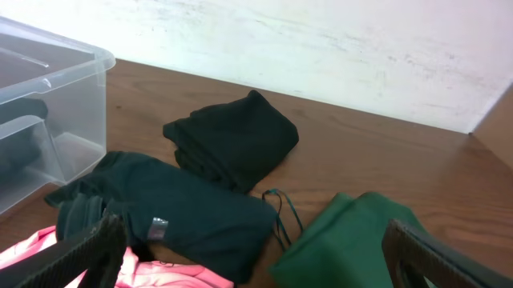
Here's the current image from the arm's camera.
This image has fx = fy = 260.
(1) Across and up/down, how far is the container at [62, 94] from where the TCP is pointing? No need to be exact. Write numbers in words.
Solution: eighteen centimetres left, one centimetre up
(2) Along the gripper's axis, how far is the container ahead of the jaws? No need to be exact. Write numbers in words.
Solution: seventeen centimetres
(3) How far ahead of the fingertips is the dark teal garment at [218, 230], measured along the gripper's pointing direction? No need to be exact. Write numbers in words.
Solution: eleven centimetres
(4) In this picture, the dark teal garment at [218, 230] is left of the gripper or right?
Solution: left
